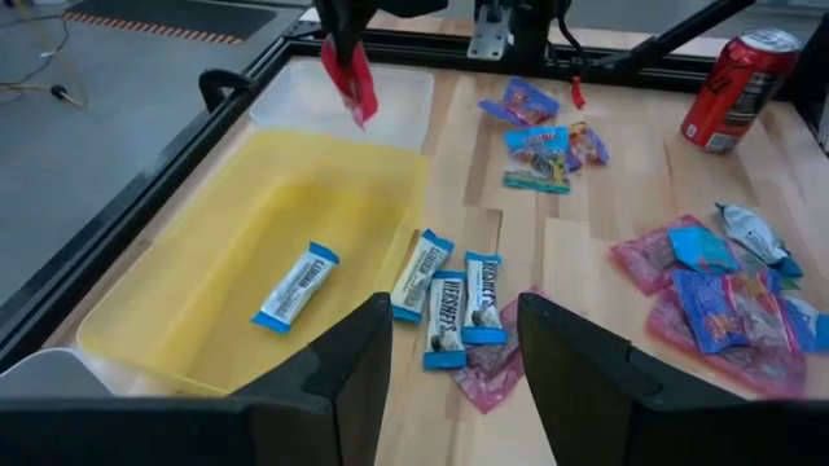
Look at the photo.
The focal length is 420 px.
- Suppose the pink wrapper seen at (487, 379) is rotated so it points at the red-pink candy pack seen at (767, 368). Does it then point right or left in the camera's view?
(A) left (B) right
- (B) right
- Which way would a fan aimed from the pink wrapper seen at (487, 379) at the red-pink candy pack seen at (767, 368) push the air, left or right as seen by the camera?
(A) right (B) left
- (A) right
